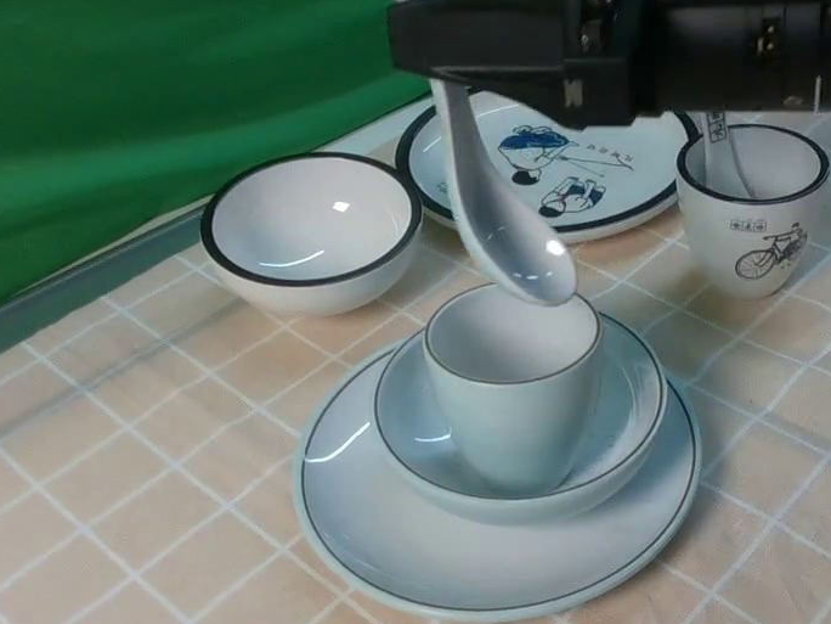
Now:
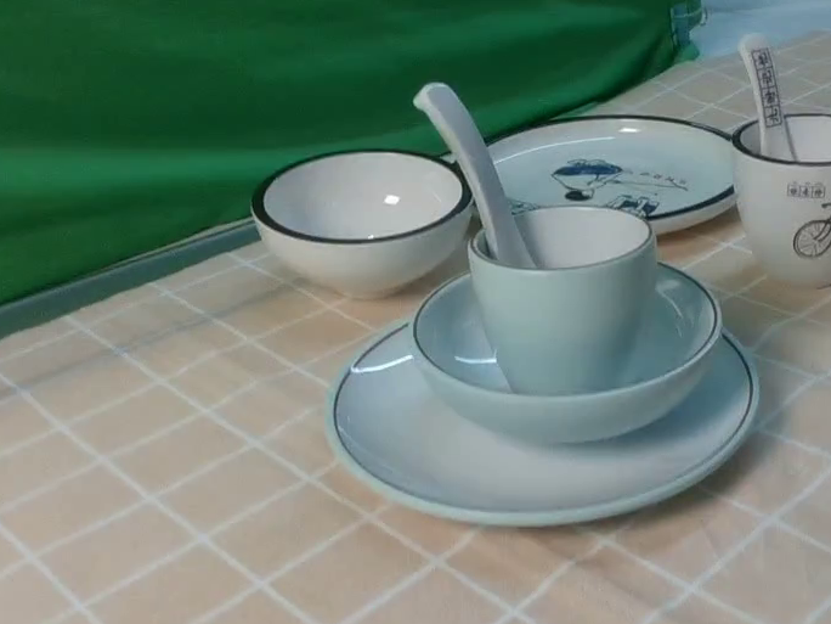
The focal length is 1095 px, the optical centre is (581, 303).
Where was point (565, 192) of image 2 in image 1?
[512, 173]
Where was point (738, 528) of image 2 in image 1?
[681, 603]
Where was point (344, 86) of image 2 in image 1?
[280, 59]
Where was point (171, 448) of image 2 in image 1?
[147, 513]
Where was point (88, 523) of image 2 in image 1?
[78, 608]
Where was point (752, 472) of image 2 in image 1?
[694, 535]
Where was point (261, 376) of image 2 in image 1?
[226, 421]
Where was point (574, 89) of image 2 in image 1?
hidden
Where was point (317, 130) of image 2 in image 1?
[256, 107]
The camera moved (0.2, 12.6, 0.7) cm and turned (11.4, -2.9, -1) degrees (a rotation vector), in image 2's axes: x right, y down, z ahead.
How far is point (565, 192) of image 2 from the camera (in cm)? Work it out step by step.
In image 1: (512, 173)
Lens distortion: small
Without the rotation = (512, 173) rotated by (-11.4, 2.9, 1) degrees = (568, 391)
Disparity in y = 391 − 192 = 199 px
Pixels from centre = 391 − 303 = 88 px
Depth = (focal length × move down − pixels from centre × move ahead) ÷ disparity = (1095 × 12.6 − 88 × 0.7) ÷ 199 = (13797 − 61.6) ÷ 199 = 13735.4 ÷ 199 = 69.0 cm
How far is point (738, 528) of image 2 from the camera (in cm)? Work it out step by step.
In image 1: (681, 603)
Lens distortion: small
Without the rotation = (681, 603) rotated by (-11.4, 2.9, 1) degrees = (740, 859)
Disparity in y = 859 − 528 = 331 px
Pixels from centre = 859 − 303 = 556 px
Depth = (focal length × move down − pixels from centre × move ahead) ÷ disparity = (1095 × 12.6 − 556 × 0.7) ÷ 331 = (13797 − 389.2) ÷ 331 = 13407.8 ÷ 331 = 40.5 cm
